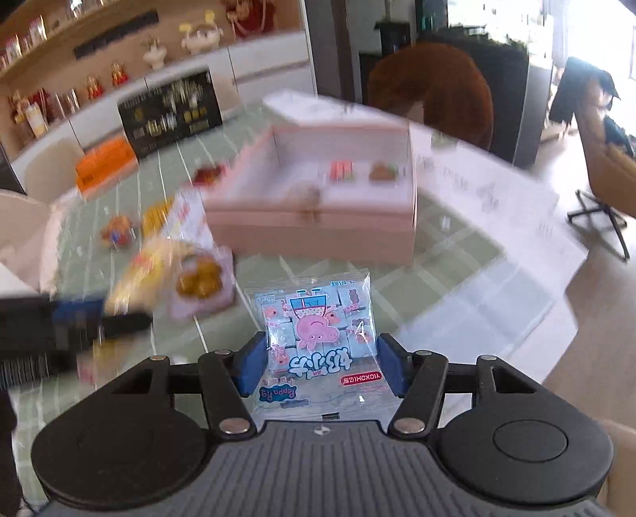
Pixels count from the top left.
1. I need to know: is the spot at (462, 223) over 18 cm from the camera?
Yes
